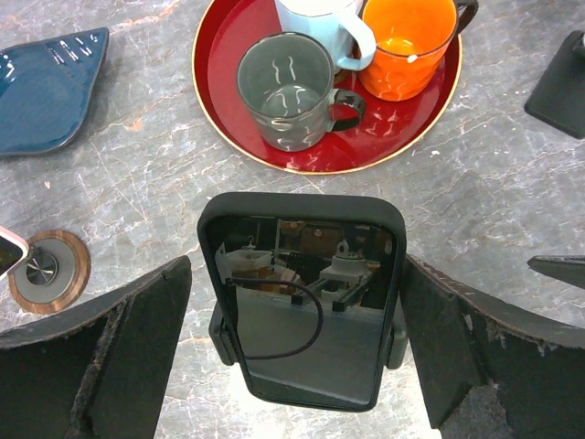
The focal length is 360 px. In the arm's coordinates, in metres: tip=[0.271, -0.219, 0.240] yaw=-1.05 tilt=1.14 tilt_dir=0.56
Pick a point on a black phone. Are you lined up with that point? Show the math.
Black phone: at (305, 267)
Going straight down, the gripper lands at: (293, 265)
Gap right in the image: about 0.005 m
Gap up in the image: about -0.003 m
Image right, in the arm's axes = (cos(yaw), sin(yaw)) = (cos(-1.05), sin(-1.05)) = (0.498, -0.867)
Image up, in the arm's axes = (-sin(yaw), cos(yaw)) = (0.867, 0.498)
Move = gap right * image right + gap up * image up = 0.005 * (0.498, -0.867) + (-0.003) * (0.867, 0.498) = (0.000, -0.006) m
New position = tip + move = (0.271, -0.219) + (0.000, -0.006) = (0.271, -0.225) m
Distance to move = sqrt(0.000^2 + (-0.006)^2) = 0.006 m
Lined up (within 0.02 m)? 0.006 < 0.02, so yes
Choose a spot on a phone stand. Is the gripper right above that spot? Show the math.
Phone stand: at (49, 281)
Going straight down, the gripper lands at: (293, 265)
Gap right in the image: about -0.287 m
Gap up in the image: about 0.016 m (measured in the arm's xy plane; from this camera angle, the point appears below the landing spot)
Image right, in the arm's axes = (cos(yaw), sin(yaw)) = (cos(-1.05), sin(-1.05)) = (0.498, -0.867)
Image up, in the arm's axes = (-sin(yaw), cos(yaw)) = (0.867, 0.498)
Move = gap right * image right + gap up * image up = -0.287 * (0.498, -0.867) + 0.016 * (0.867, 0.498) = (-0.129, 0.257) m
New position = tip + move = (0.271, -0.219) + (-0.129, 0.257) = (0.142, 0.038) m
Distance to move = sqrt((-0.129)^2 + 0.257^2) = 0.288 m
Lined up (within 0.02 m)? 0.288 >= 0.02, so no
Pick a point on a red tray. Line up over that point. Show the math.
Red tray: at (232, 25)
Going straight down, the gripper lands at: (293, 265)
Gap right in the image: about -0.097 m
Gap up in the image: about 0.332 m
Image right, in the arm's axes = (cos(yaw), sin(yaw)) = (cos(-1.05), sin(-1.05)) = (0.498, -0.867)
Image up, in the arm's axes = (-sin(yaw), cos(yaw)) = (0.867, 0.498)
Move = gap right * image right + gap up * image up = -0.097 * (0.498, -0.867) + 0.332 * (0.867, 0.498) = (0.240, 0.249) m
New position = tip + move = (0.271, -0.219) + (0.240, 0.249) = (0.511, 0.030) m
Distance to move = sqrt(0.240^2 + 0.249^2) = 0.346 m
Lined up before the move (within 0.02 m)? 0.346 >= 0.02, so no
